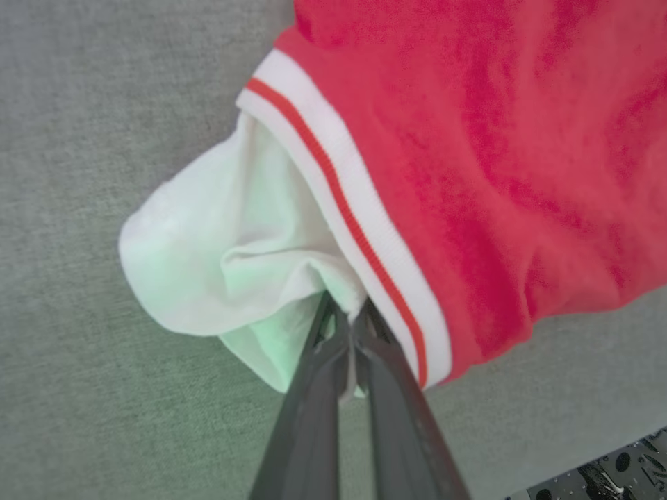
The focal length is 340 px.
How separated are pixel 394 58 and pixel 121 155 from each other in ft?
0.306

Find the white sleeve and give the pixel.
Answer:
(221, 257)

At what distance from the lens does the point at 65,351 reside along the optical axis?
11.4cm

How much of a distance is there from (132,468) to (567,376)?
7.82 inches

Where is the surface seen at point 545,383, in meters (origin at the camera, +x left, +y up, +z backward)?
(-0.108, -0.069, -0.170)

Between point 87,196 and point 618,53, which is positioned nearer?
point 87,196

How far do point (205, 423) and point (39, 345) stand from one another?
0.060 metres

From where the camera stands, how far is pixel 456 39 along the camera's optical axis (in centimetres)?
11.8

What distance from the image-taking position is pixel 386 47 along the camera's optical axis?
111mm

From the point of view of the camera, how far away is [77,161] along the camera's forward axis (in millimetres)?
108

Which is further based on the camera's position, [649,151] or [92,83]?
[649,151]

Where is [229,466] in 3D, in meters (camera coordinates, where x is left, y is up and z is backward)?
(0.038, -0.080, -0.129)

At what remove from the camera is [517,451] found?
17.4cm

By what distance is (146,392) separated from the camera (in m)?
0.120

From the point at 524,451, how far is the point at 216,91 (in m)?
0.220

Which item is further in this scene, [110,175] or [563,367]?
[563,367]

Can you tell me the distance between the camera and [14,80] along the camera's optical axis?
0.340 feet

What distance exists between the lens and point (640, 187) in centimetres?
13.9
